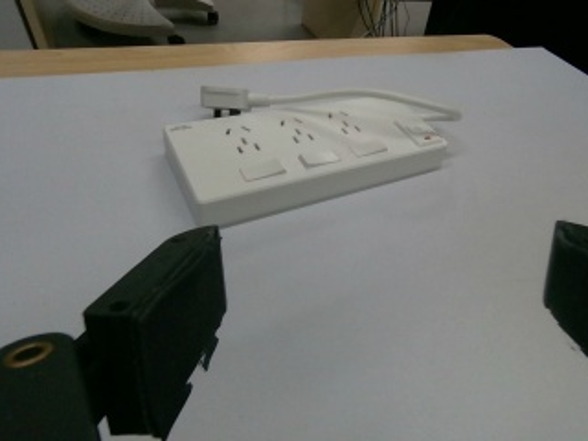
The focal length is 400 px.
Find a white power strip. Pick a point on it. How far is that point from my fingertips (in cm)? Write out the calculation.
Where the fingertips would meet: at (378, 247), depth ≈ 11.4 cm
White power strip: at (261, 162), depth ≈ 27.5 cm
Ahead = object depth - fingertip depth = 27.5 - 11.4 = 16.1 cm
Right of the fingertips ≈ -6.6 cm
Down from the fingertips ≈ -4.8 cm
Distance = √(ahead² + right² + down²) = √(16.1² + (-6.6)² + (-4.8)²) = 18.1 cm
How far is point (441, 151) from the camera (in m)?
0.341
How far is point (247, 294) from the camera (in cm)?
23.2
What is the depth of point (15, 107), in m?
0.307
